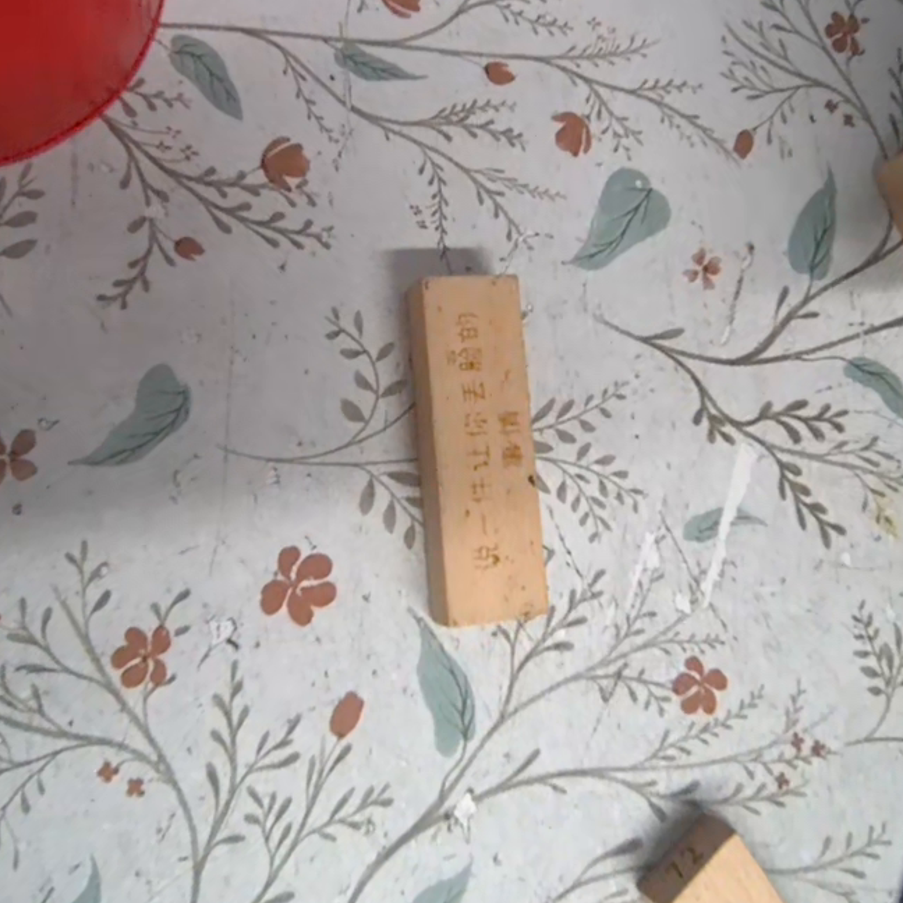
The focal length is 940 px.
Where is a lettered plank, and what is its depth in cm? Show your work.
Position in the image: (477, 453)
Opposite edges: (418, 455), (533, 445)
Apparent size = sqrt((533 - 418)^2 + (455 - 445)^2) = 115 px
True size: about 2.7 cm
Distance from the camera = focal length * true size / apparent size = 940 * 2.7 / 115 = 22.1 cm
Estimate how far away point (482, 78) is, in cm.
24.6
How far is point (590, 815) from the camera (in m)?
0.227
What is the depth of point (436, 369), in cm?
21.7
